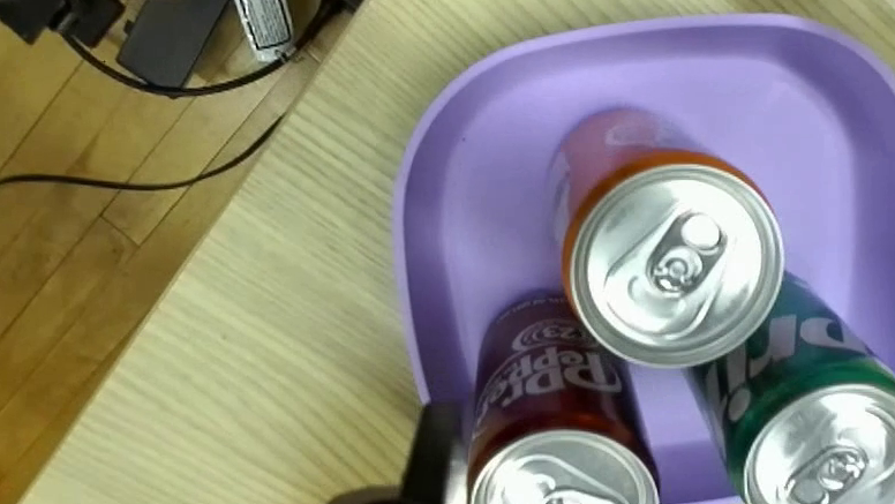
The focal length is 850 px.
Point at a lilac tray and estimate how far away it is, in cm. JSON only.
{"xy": [772, 88], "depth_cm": 29.5}
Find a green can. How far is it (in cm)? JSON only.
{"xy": [813, 407], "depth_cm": 22.7}
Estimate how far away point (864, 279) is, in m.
0.321
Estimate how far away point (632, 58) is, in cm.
28.7
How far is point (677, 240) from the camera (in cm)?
21.2
